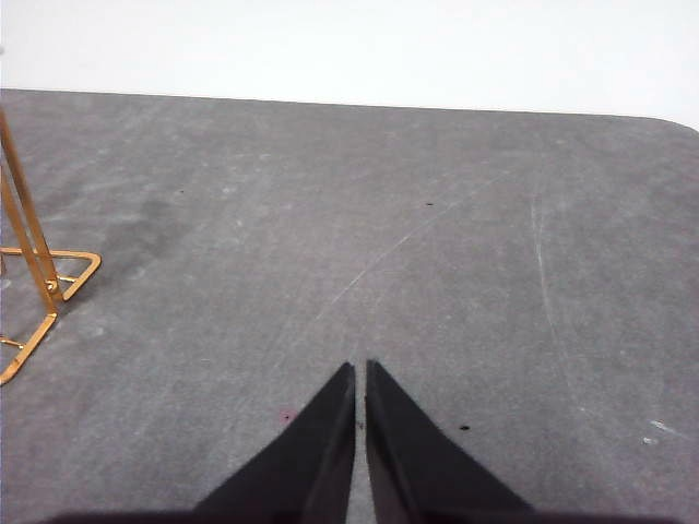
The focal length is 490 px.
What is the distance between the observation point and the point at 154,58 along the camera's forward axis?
66.5 cm

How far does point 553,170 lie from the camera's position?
1.718 feet

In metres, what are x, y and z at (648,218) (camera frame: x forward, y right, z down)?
(0.443, 0.259, -0.037)

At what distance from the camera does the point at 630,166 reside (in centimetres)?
54.1

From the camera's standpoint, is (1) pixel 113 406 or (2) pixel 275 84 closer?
(1) pixel 113 406

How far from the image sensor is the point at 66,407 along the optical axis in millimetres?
251

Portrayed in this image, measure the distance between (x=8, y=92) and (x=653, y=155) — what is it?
82.6 centimetres

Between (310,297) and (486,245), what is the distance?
0.507 feet

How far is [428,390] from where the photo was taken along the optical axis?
27.1 centimetres

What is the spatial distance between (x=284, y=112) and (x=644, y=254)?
0.449 meters

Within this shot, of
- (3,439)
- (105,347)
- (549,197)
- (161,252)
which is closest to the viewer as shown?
(3,439)

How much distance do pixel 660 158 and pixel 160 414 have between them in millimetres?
577

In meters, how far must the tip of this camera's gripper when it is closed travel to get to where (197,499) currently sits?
0.139

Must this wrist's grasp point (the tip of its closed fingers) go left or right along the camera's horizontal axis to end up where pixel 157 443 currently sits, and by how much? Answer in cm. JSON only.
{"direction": "left", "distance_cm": 9.7}

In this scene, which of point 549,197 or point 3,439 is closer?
point 3,439

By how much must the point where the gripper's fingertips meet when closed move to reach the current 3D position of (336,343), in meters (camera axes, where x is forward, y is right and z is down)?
(0.174, -0.014, 0.021)

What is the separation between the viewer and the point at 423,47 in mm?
651

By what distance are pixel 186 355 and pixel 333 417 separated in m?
0.216

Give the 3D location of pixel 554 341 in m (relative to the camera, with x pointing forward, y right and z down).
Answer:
(0.306, 0.121, 0.050)

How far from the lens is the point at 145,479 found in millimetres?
222

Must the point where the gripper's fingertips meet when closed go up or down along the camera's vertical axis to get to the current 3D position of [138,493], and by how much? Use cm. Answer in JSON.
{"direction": "down", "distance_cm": 7.3}

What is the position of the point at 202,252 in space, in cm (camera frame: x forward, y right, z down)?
(37.1, -11.7, -0.6)

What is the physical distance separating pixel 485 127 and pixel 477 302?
0.365 m

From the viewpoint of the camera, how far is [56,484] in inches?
8.58

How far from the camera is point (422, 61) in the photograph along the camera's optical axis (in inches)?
25.99

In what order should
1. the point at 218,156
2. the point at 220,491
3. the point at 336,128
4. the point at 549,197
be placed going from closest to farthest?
the point at 220,491 → the point at 549,197 → the point at 218,156 → the point at 336,128

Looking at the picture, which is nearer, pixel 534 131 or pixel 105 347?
pixel 105 347
